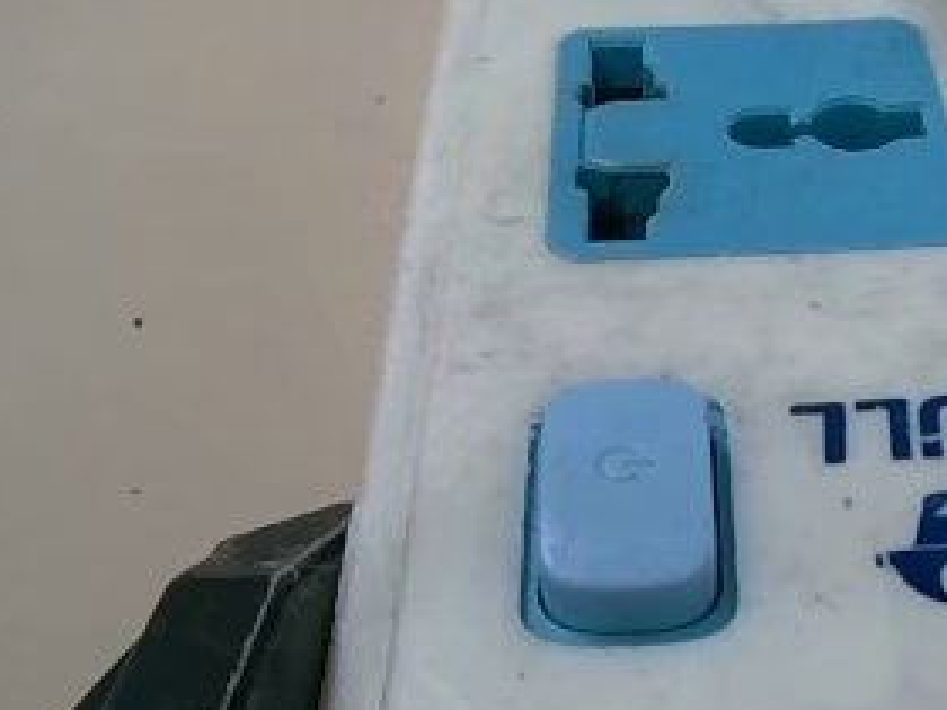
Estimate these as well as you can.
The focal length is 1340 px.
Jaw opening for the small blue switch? 0.4 inches
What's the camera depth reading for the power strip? 3.0 inches
